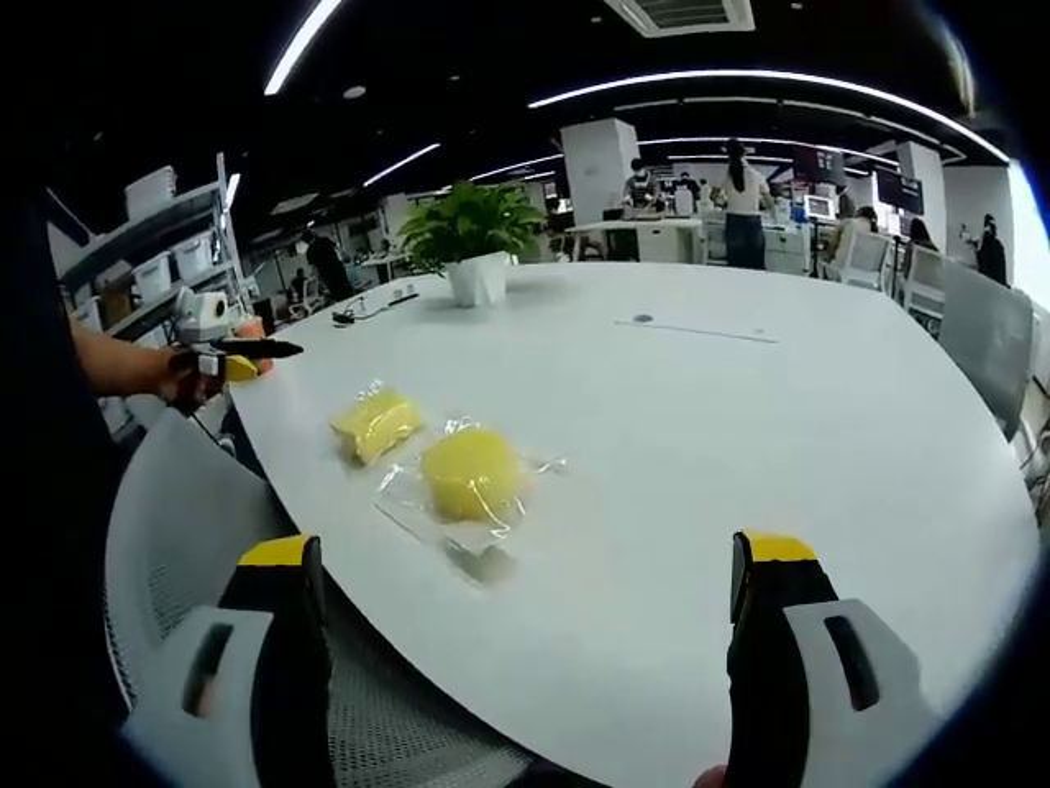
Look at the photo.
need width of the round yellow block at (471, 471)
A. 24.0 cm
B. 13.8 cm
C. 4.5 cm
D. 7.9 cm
D
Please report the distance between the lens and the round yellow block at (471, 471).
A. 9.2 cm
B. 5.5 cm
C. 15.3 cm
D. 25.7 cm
D
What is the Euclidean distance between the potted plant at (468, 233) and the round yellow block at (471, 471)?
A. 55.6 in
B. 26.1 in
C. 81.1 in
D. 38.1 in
B
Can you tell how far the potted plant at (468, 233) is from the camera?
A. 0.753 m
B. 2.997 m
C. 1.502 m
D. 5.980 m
A
